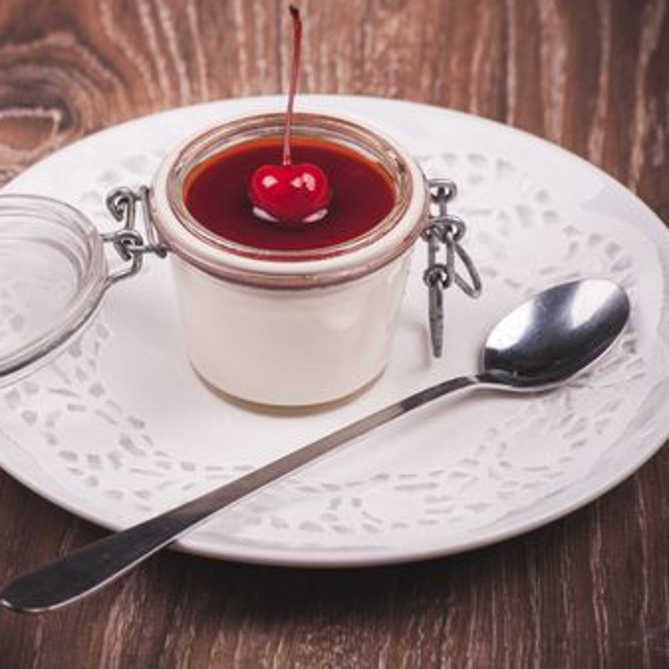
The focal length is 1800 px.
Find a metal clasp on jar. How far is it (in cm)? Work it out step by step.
Location: (453, 255)
Edges: (441, 354), (445, 179)
Size in pixels = sqrt((445 - 441)**2 + (354 - 179)**2) = 175 px
Physical size ~ 4.3 cm
Distance from the camera = focal length * physical size / size in pixels = 1800 * 4.3 / 175 = 44.2 cm
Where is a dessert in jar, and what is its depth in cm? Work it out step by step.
Location: (288, 251)
Edges: (288, 401), (292, 8)
Size in pixels = sqrt((292 - 288)**2 + (401 - 8)**2) = 393 px
Physical size ~ 9.3 cm
Distance from the camera = focal length * physical size / size in pixels = 1800 * 9.3 / 393 = 42.6 cm
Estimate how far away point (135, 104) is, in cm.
56.7
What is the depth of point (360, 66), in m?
0.577
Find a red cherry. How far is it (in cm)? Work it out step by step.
Location: (286, 177)
Edges: (288, 225), (296, 8)
Size in pixels = sqrt((296 - 288)**2 + (225 - 8)**2) = 217 px
Physical size ~ 5.0 cm
Distance from the camera = focal length * physical size / size in pixels = 1800 * 5.0 / 217 = 41.5 cm
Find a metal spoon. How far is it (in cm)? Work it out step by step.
Location: (507, 364)
Edges: (0, 602), (626, 298)
Size in pixels = sqrt((626 - 0)**2 + (602 - 298)**2) = 696 px
Physical size ~ 17.0 cm
Distance from the camera = focal length * physical size / size in pixels = 1800 * 17.0 / 696 = 44.0 cm
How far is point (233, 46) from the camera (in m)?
0.587
